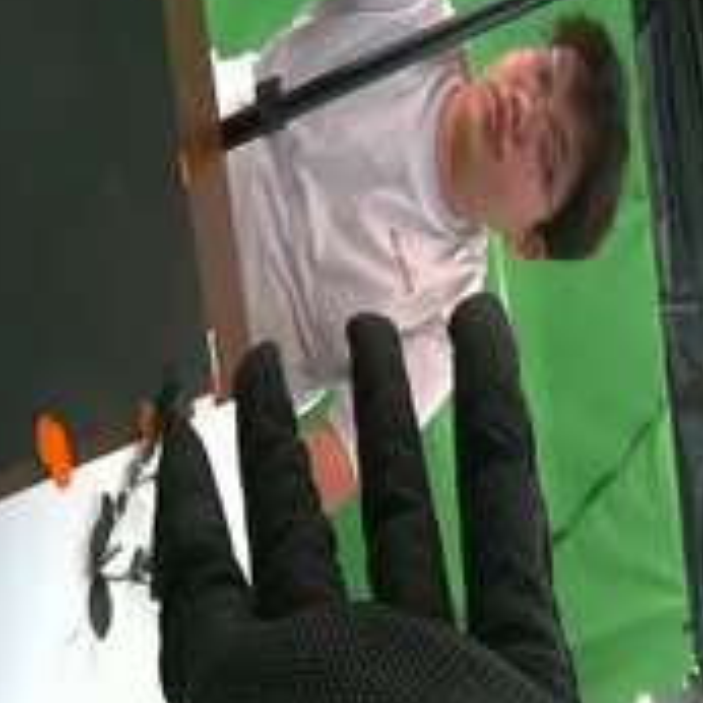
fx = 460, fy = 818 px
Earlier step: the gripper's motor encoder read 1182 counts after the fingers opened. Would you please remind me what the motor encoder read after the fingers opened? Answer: 1182 counts
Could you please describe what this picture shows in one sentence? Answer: The fingers of a black gripper or glove reach into a sideways view of a person in a pale T-shirt, with a dark panel, a small dark leafy sprig and a green backdrop around them.
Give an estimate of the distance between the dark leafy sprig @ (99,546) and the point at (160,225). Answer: The Euclidean distance from the dark leafy sprig @ (99,546) to the point at (160,225) measures 16 cm.
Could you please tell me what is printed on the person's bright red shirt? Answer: The shirt is actually a pale, whitish colour, with a small line of dark text that is too blurry to read.
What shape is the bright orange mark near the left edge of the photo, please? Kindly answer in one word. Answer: Oval
